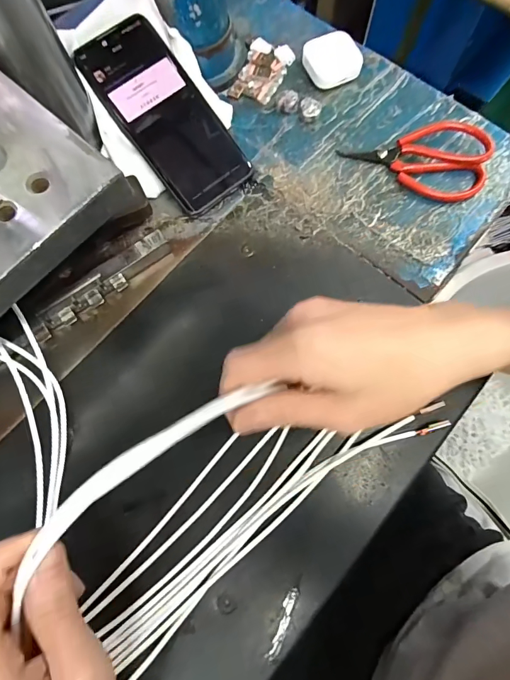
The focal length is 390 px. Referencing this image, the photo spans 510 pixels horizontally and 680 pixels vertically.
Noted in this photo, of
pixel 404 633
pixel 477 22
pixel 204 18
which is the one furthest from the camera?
pixel 477 22

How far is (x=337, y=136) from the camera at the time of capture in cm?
37.1

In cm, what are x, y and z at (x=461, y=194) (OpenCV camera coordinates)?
(18.6, -13.1, 35.4)

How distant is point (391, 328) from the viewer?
0.205 meters

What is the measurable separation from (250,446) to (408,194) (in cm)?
26.1

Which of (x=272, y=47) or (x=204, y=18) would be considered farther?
(x=272, y=47)

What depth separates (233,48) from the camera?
1.253 ft

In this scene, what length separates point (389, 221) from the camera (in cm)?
34.6

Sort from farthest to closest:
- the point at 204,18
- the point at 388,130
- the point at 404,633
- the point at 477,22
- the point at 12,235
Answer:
1. the point at 477,22
2. the point at 404,633
3. the point at 388,130
4. the point at 204,18
5. the point at 12,235

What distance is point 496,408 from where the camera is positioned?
1.062m

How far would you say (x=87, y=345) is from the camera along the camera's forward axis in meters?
0.321

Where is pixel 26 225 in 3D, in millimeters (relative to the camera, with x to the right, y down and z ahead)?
(-126, -63, 217)

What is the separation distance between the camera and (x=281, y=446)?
0.296 meters

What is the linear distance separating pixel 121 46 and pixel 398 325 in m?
0.329

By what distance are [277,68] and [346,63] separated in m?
0.066

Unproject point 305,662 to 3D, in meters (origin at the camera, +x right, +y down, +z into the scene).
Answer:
(0.058, 0.371, 0.451)

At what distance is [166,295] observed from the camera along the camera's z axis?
34.3cm

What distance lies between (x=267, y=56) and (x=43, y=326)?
1.094 ft

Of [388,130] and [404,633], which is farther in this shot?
[404,633]

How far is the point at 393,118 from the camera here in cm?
37.4

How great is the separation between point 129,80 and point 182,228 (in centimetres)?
12.7

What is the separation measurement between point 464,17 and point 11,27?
1259 millimetres
